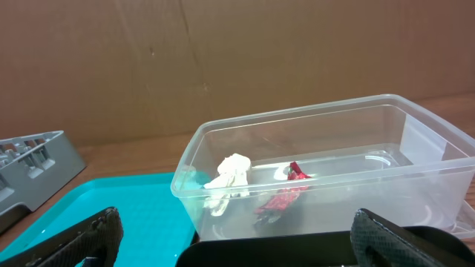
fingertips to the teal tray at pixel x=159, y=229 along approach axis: 19 centimetres
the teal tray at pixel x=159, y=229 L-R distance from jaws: left by 11 centimetres
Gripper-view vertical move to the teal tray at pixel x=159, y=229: down
